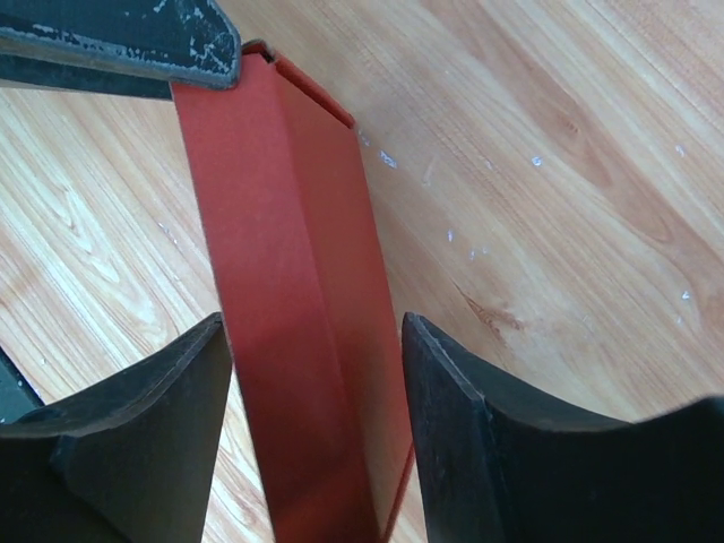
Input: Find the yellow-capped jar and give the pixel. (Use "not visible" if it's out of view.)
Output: not visible
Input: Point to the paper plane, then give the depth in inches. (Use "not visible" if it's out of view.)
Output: not visible
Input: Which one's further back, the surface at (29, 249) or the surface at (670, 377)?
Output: surface at (29, 249)
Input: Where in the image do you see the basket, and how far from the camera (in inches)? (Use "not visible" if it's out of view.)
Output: not visible
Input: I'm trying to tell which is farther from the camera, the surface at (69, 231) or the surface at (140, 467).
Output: surface at (69, 231)
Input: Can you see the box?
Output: yep
